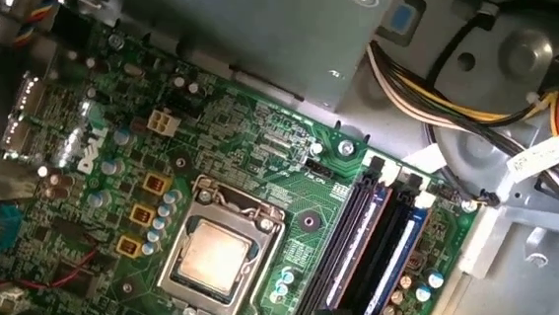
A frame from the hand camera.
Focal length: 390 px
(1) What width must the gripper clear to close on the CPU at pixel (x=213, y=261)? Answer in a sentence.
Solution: The breadth of the CPU at pixel (x=213, y=261) is about 3.2 cm.
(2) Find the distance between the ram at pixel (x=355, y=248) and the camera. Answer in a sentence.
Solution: The camera is separated from the ram at pixel (x=355, y=248) by 18.2 cm.
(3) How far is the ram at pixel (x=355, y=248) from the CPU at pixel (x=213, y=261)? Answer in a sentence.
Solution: The 3D distance between the ram at pixel (x=355, y=248) and the CPU at pixel (x=213, y=261) comes to 7.7 cm.
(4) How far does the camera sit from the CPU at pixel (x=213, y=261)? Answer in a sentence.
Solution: Looking through the camera, the CPU at pixel (x=213, y=261) is about 20.7 cm away.
